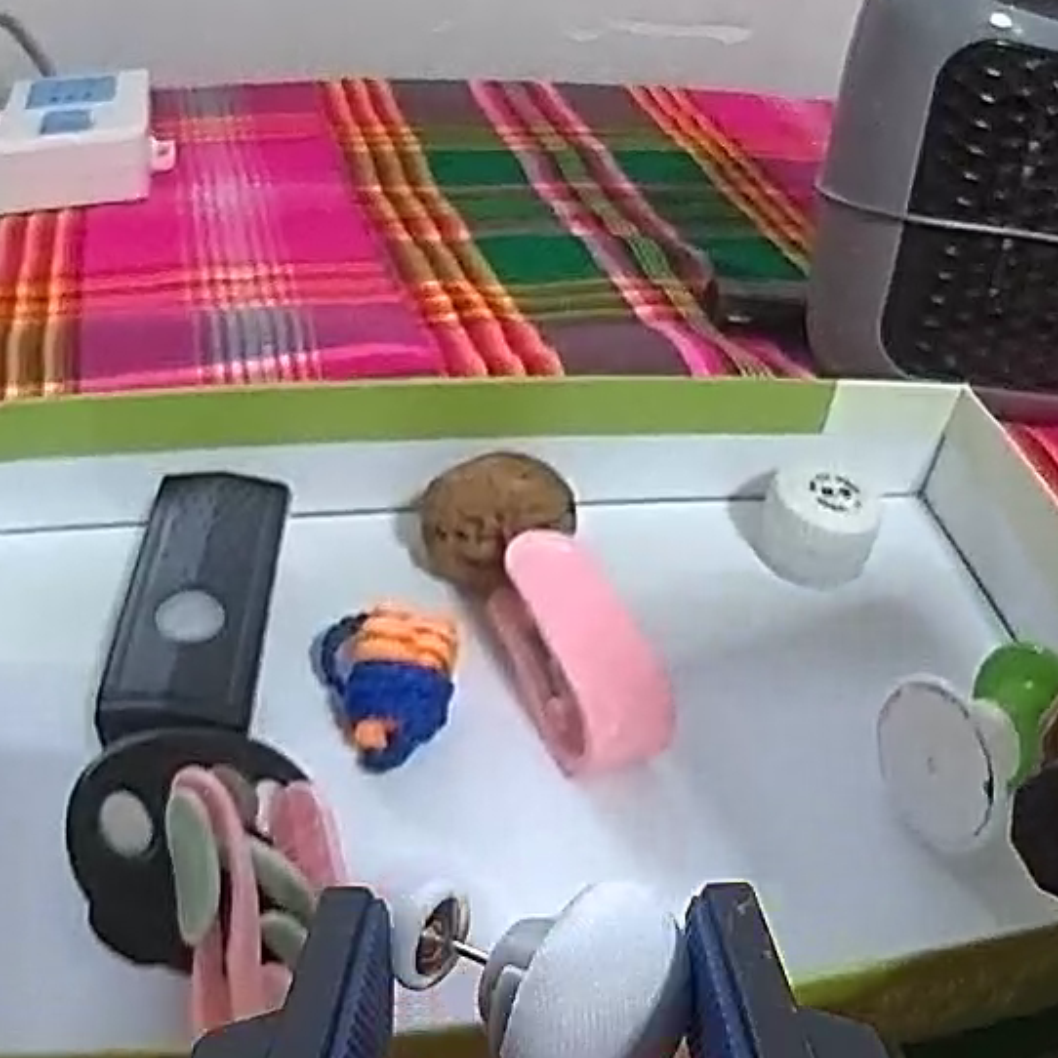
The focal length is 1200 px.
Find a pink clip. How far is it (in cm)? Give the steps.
Pixel: (572, 649)
Edge pixels: (513, 539), (635, 762)
Size in pixels = sqrt((635 - 513)^2 + (762 - 539)^2) = 254 px
Real size: about 4.8 cm
Depth = focal length * real size / size in pixels = 1200 * 4.8 / 254 = 22.7 cm
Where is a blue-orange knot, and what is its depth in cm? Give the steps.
Pixel: (389, 666)
Edge pixels: (370, 610), (427, 741)
Size in pixels = sqrt((427 - 370)^2 + (741 - 610)^2) = 143 px
Real size: about 2.5 cm
Depth = focal length * real size / size in pixels = 1200 * 2.5 / 143 = 21.0 cm
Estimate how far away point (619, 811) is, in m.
0.217
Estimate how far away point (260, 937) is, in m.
0.162
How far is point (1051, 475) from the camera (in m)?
0.314
